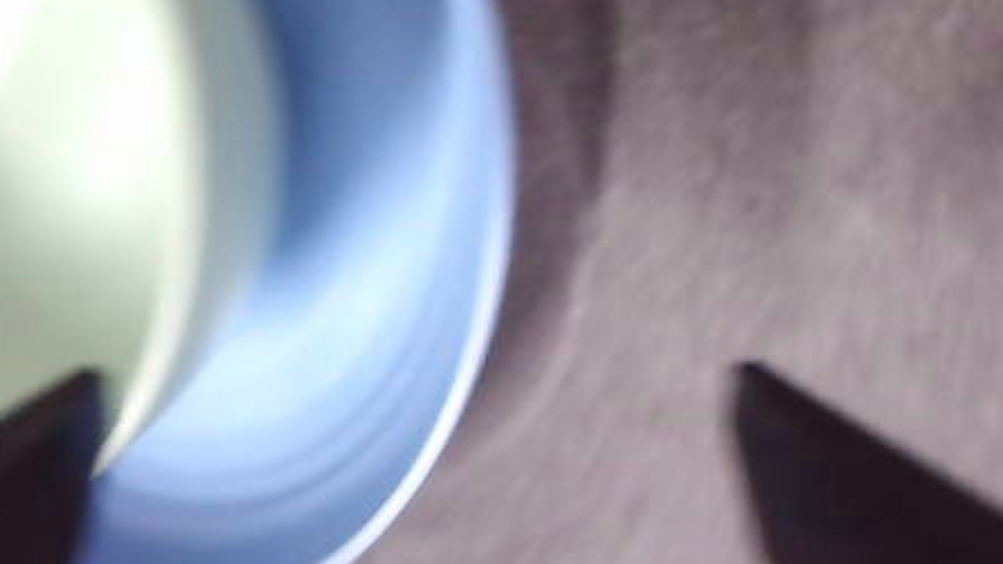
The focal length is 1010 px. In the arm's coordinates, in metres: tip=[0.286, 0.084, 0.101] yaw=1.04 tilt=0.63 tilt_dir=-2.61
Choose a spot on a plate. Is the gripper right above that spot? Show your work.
Plate: at (378, 180)
Spot straight below the gripper: (633, 292)
Error right in the picture ≈ -0.053 m
Error up in the picture ≈ 0.017 m
Picture right, in the arm's axes = (cos(yaw), sin(yaw)) = (cos(1.04), sin(1.04)) = (0.506, 0.862)
Picture up, in the arm's axes = (-sin(yaw), cos(yaw)) = (-0.862, 0.506)
Move = error right × picture right + error up × picture up = -0.053 × (0.506, 0.862) + 0.017 × (-0.862, 0.506) = (-0.041, -0.037) m
Goal = tip + move = (0.286, 0.084) + (-0.041, -0.037) = (0.245, 0.047) m
Distance to move = √((-0.041)² + (-0.037)²) = 0.055 m
Lined up (within 0.02 m)? 0.055 ≥ 0.02, so no
